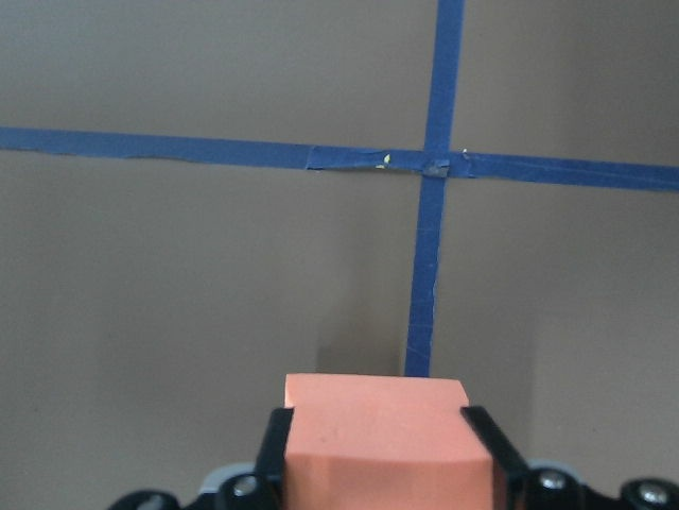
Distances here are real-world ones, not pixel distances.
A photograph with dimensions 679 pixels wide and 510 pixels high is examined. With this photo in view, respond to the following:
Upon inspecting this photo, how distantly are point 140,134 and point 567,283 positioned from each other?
180mm

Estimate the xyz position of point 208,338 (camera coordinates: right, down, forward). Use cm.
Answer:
(-5.4, 3.3, 20.1)

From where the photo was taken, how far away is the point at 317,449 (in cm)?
12.9

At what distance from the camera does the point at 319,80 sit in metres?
0.193

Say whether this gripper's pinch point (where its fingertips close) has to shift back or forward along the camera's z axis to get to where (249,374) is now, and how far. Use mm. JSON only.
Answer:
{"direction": "forward", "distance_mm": 40}

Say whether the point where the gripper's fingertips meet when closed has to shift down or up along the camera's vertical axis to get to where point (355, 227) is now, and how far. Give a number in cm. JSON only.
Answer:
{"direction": "up", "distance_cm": 6.9}

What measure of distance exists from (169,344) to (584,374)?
0.550 feet

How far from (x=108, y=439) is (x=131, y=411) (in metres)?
0.015

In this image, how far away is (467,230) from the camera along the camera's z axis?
195 millimetres

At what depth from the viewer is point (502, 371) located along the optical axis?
19.7 centimetres

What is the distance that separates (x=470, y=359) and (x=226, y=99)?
142 millimetres

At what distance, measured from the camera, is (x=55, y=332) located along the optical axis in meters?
0.203

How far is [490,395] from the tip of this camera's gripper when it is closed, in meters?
0.061

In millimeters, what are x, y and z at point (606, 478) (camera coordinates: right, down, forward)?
(107, 90, 198)

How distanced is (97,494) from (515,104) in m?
0.233

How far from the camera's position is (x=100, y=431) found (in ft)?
0.670

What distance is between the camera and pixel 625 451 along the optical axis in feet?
0.647

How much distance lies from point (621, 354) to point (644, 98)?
0.329ft

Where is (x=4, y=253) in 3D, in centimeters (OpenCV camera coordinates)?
(-13.8, -0.1, 20.2)

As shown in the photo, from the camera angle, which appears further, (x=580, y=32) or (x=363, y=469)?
(x=580, y=32)

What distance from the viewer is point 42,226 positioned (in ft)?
0.657

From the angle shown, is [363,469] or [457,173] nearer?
[363,469]

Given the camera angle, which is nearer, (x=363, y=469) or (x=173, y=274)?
(x=363, y=469)

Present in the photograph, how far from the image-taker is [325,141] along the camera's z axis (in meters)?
0.195

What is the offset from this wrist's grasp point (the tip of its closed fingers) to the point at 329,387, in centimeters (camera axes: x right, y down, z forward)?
(-1.6, -1.3, 0.8)
